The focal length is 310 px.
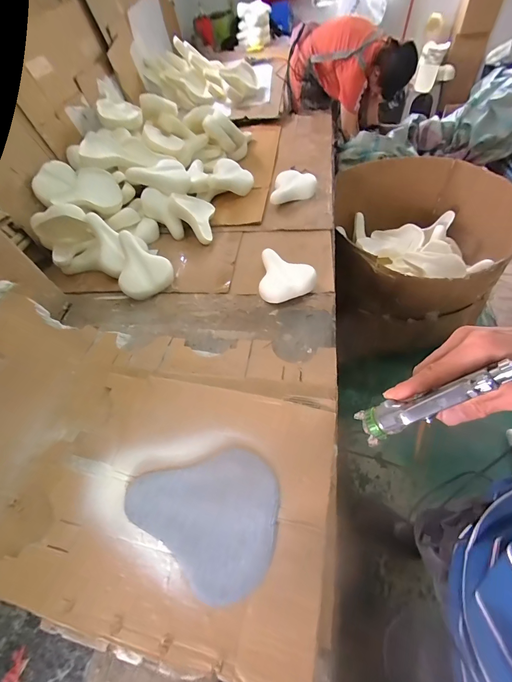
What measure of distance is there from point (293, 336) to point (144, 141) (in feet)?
4.25

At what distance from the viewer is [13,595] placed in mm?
565

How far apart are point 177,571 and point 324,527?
0.947ft

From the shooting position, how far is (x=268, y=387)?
0.77m

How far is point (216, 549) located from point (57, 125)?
1.82 m

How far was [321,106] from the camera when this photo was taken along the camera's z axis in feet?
6.73

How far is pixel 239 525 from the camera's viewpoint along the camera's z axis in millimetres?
598

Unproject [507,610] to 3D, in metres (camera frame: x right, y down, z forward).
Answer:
(0.246, 0.265, 0.300)

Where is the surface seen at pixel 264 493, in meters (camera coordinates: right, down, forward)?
(0.017, 0.313, 0.629)

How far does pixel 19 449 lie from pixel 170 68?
258.6 cm

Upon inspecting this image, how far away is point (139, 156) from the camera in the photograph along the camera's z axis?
55.62 inches

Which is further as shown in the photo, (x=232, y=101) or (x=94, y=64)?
(x=232, y=101)

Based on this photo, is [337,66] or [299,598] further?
[337,66]

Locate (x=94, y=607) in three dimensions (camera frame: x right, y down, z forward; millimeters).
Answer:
(-290, 478, 549)

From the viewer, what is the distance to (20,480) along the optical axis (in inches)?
27.69

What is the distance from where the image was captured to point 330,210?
4.386 ft

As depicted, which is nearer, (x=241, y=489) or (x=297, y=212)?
(x=241, y=489)

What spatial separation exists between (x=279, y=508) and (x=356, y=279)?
1047 millimetres

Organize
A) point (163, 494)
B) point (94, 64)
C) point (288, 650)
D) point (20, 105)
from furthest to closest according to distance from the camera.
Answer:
1. point (94, 64)
2. point (20, 105)
3. point (163, 494)
4. point (288, 650)

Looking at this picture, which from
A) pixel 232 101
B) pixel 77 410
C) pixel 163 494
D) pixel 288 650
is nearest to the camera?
pixel 288 650

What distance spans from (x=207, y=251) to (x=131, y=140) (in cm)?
72.4

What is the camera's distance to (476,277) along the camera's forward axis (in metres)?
1.22

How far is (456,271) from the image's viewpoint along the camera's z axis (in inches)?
52.29
